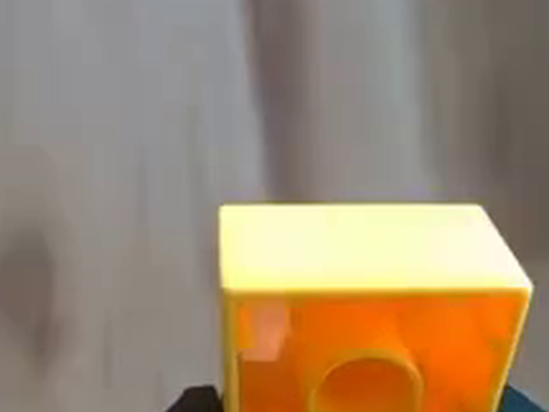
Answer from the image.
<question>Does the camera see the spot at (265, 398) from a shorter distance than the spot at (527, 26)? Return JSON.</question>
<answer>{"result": true}</answer>
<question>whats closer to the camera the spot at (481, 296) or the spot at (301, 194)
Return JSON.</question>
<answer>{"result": "spot at (481, 296)"}</answer>
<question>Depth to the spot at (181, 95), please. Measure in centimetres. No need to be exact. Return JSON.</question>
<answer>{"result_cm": 21}</answer>
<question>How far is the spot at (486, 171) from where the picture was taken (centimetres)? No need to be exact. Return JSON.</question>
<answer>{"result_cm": 22}</answer>
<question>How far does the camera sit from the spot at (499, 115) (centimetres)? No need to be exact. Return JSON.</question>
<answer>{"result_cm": 22}</answer>
